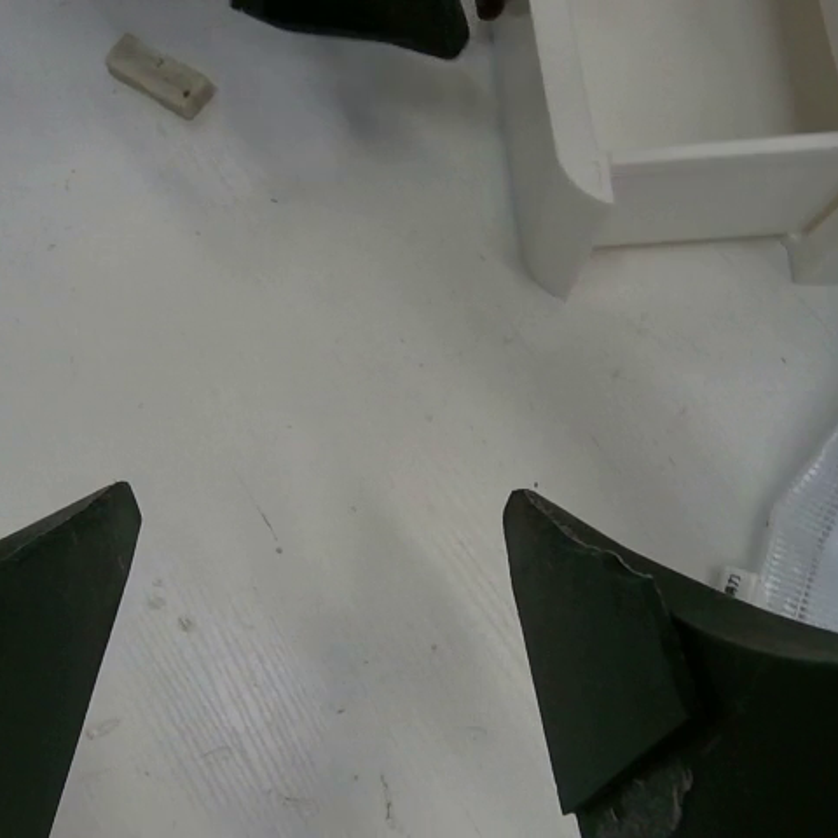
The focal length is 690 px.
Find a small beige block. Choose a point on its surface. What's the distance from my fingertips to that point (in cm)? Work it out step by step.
Where the fingertips would meet: at (318, 506), depth ≈ 14.9 cm
Small beige block: at (170, 82), depth ≈ 33.1 cm
Ahead = object depth - fingertip depth = 33.1 - 14.9 = 18.2 cm
Right of the fingertips ≈ -8.0 cm
Down from the fingertips ≈ -18.6 cm
Total distance = √(ahead² + right² + down²) = √(18.2² + (-8.0)² + (-18.6)²) = 27.2 cm
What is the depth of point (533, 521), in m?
0.131
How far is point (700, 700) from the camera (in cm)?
6.9
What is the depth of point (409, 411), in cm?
29.1
